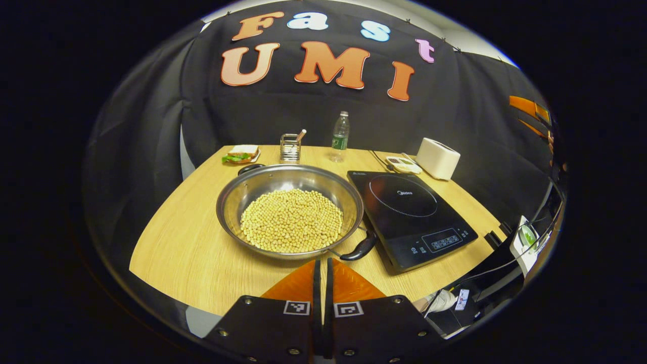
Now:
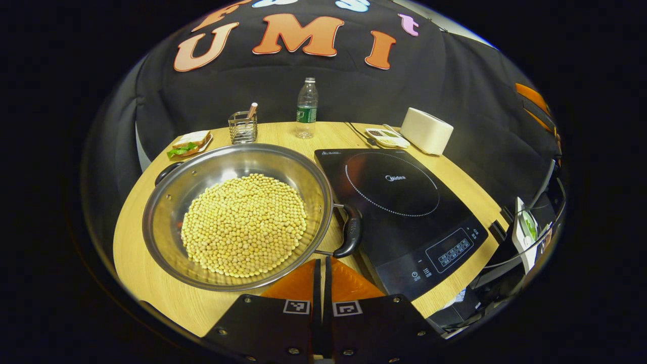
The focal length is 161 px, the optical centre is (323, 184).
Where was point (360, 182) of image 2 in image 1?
[379, 193]
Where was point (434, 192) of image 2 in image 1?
[433, 204]
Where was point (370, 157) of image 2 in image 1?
[388, 179]
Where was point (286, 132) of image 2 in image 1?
[322, 155]
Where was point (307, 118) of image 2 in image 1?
[340, 145]
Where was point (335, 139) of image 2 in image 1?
[361, 164]
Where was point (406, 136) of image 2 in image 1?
[420, 164]
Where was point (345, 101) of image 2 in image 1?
[371, 131]
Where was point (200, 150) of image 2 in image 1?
[252, 161]
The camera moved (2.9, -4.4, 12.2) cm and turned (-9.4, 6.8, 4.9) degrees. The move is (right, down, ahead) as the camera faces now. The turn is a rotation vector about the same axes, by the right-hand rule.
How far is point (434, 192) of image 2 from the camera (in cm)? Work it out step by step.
Same point in image 1: (433, 204)
Lens distortion: too large to triangulate
Estimated depth ≈ 27.0 cm
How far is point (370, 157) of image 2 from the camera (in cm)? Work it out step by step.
Same point in image 1: (388, 179)
Lens distortion: small
Corrected for the turn = (388, 179) rotated by (9.4, -6.8, -4.9) degrees = (366, 148)
Shift in y = 148 − 157 = -9 px, too small to triangulate
Estimated depth ≈ 34.5 cm
